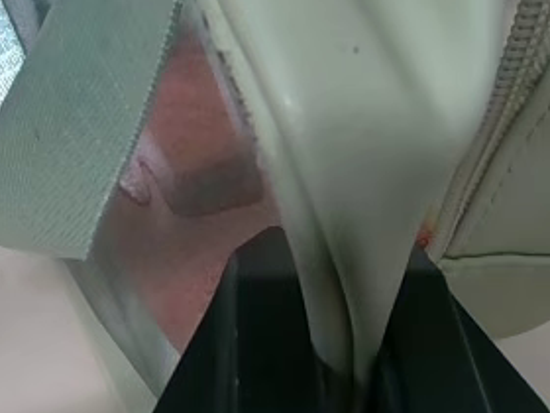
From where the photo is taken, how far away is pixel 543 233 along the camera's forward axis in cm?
11.5

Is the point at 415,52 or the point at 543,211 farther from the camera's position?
the point at 543,211

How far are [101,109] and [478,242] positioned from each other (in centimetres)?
5.6

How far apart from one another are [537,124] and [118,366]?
0.13 m

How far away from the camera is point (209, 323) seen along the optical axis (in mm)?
72

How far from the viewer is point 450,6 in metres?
0.07

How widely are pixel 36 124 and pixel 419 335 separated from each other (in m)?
0.07

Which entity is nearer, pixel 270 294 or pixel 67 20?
pixel 270 294

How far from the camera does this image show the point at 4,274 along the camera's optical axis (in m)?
0.20

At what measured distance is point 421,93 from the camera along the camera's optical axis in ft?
0.23

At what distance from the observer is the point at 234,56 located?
0.227ft

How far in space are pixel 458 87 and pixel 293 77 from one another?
15 mm

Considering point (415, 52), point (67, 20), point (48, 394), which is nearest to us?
point (415, 52)

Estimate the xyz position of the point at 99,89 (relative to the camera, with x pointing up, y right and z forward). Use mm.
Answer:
(16, -23, 102)

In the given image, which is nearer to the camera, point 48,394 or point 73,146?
point 73,146

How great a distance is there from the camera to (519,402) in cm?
6.5

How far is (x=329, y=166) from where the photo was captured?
65 millimetres

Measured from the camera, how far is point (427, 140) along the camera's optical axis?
0.07 meters

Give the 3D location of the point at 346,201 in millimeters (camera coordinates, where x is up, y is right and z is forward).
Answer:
(0, 6, 66)

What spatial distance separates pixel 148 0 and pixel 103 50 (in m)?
0.01

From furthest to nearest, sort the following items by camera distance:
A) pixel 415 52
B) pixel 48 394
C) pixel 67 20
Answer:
pixel 48 394 → pixel 67 20 → pixel 415 52

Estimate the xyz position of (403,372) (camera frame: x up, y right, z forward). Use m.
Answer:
(-0.014, 0.010, 0.065)

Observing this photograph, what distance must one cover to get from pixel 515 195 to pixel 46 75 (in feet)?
0.21
